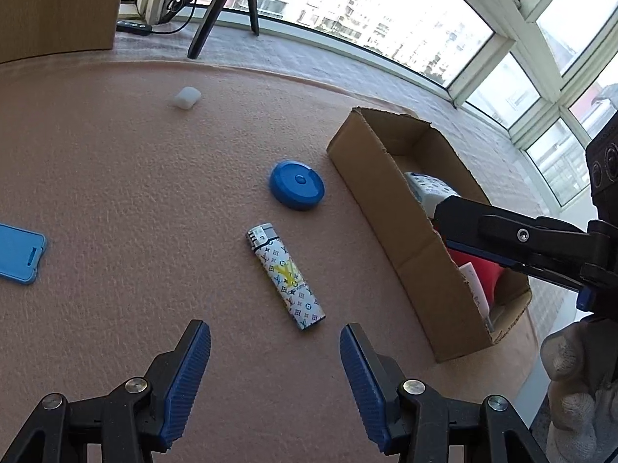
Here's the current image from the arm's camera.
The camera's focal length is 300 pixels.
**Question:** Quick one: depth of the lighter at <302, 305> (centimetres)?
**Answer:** 20.2 centimetres or so.

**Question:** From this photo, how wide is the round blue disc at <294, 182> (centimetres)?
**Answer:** About 4.8 centimetres across.

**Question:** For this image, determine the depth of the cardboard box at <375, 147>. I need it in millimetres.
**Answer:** The camera is 254 millimetres from the cardboard box at <375, 147>.

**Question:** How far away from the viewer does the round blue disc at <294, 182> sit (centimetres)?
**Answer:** The depth is 25.6 centimetres.

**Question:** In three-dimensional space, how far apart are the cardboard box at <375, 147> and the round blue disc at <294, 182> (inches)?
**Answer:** ~3.3 inches

